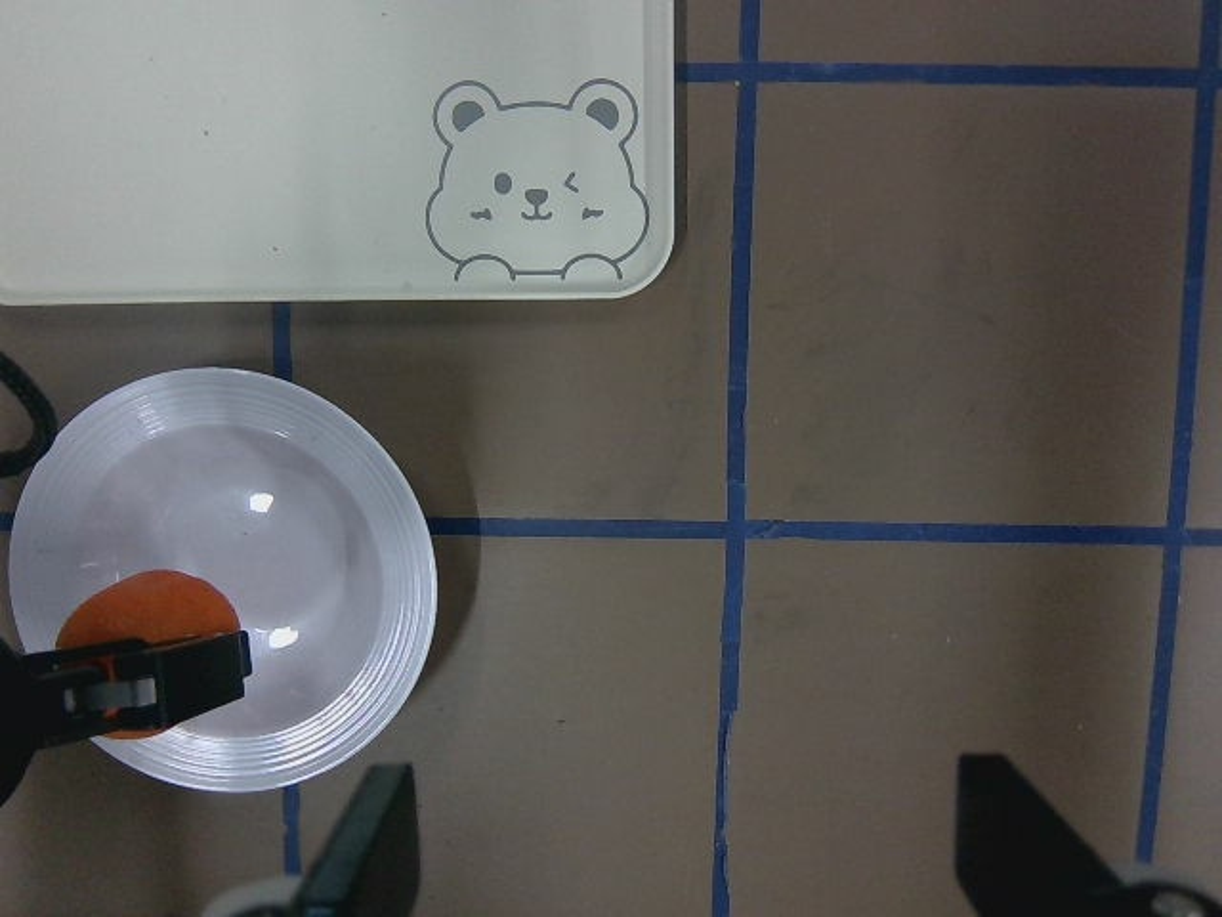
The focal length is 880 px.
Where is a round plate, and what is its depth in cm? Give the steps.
Location: (231, 478)
Endpoints: (96, 404), (356, 751)
Span in the image = sqrt((356 - 96)^2 + (751 - 404)^2) = 434 px
Actual span ≈ 22.4 cm
Depth = focal length * actual span / span in the image = 880 * 22.4 / 434 = 45.4 cm
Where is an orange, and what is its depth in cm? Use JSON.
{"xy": [159, 606], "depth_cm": 39.8}
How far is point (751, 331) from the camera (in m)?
0.470
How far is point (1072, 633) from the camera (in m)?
0.487
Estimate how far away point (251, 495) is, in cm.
47.7
